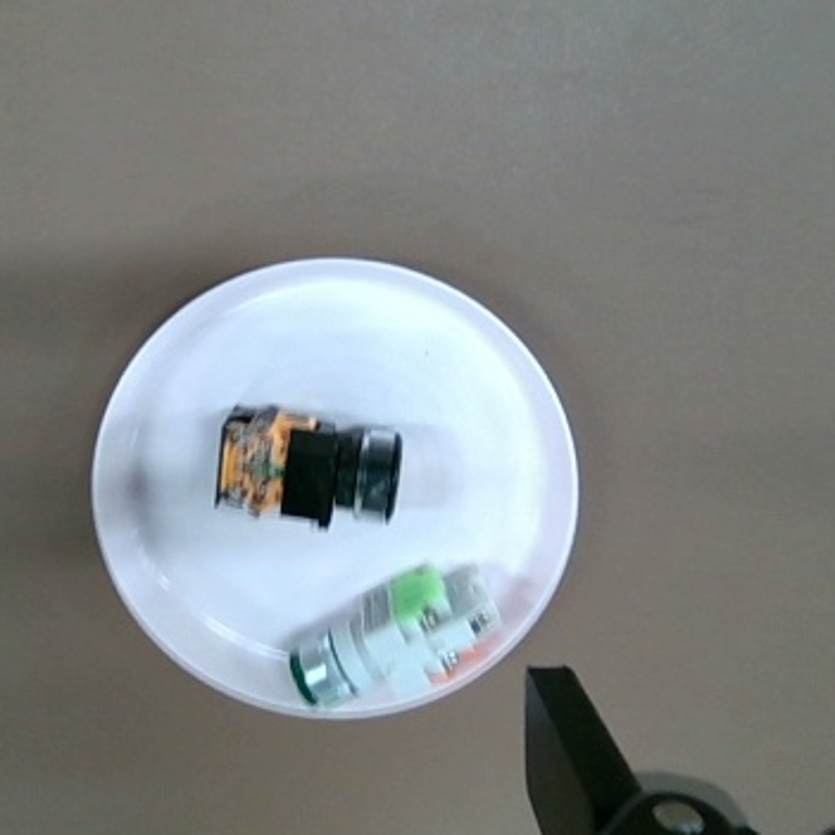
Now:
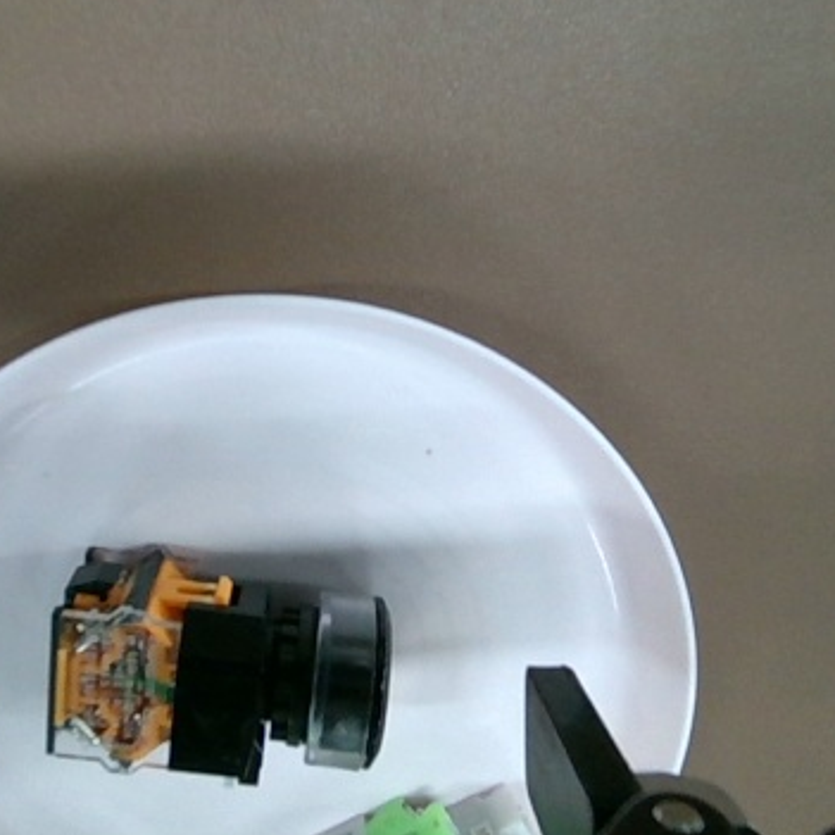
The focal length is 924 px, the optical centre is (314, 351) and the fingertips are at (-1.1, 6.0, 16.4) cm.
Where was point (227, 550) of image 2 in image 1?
[313, 408]
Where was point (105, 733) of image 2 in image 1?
[247, 495]
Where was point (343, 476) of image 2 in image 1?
[379, 366]
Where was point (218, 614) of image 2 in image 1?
[308, 433]
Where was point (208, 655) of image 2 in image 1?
[303, 451]
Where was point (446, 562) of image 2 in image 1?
[437, 419]
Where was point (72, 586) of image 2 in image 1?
[230, 417]
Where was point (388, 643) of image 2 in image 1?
[400, 454]
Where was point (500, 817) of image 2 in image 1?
[470, 574]
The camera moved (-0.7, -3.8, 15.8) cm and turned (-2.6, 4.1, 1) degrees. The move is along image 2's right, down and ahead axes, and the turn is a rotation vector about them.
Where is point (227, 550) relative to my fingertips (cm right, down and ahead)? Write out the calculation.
Same point in image 1: (313, 408)
Lens distortion: small
Without the rotation = (313, 408) rotated by (2.6, -4.1, -1) degrees = (247, 367)
Disparity in y = 367 − 550 = -183 px
Pixels from centre = 367 − 351 = 16 px
Depth = (focal length × move down − pixels from centre × move ahead) ÷ disparity = (924 × (-3.8) − 16 × 15.8) ÷ (-183) = (-3511.2 − 252.8) ÷ (-183) = -3764 ÷ (-183) = 20.6 cm
Right of the camera = (x − centre x) × depth ÷ focal length = (227 − 314) × 20.6 ÷ 924 = -1.9 cm
Down from the camera = (y − centre y) × depth ÷ focal length = (550 − 351) × 20.6 ÷ 924 = 4.4 cm
From the fingertips = (right, down, depth) − fingertips = (-1.9, 4.4, 20.6) − (-1.1, 6.0, 16.4) = (-0.8, -1.6, 4.2) cm
Is that point where the fingertips would close? no
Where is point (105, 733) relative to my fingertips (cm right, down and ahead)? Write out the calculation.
Same point in image 1: (247, 495)
Lens distortion: small
Without the rotation = (247, 495) rotated by (2.6, -4.1, -1) degrees = (183, 455)
Disparity in y = 455 − 733 = -278 px
Pixels from centre = 455 − 351 = 104 px
Depth = (focal length × move down − pixels from centre × move ahead) ÷ disparity = (924 × (-3.8) − 104 × 15.8) ÷ (-278) = (-3511.2 − 1643.2) ÷ (-278) = -5154.4 ÷ (-278) = 18.5 cm
Right of the camera = (x − centre x) × depth ÷ focal length = (105 − 314) × 18.5 ÷ 924 = -4.2 cm
Down from the camera = (y − centre y) × depth ÷ focal length = (733 − 351) × 18.5 ÷ 924 = 7.6 cm
From the fingertips = (right, down, depth) − fingertips = (-4.2, 7.6, 18.5) − (-1.1, 6.0, 16.4) = (-3.1, 1.6, 2.1) cm
Is that point where the fingertips would close? no
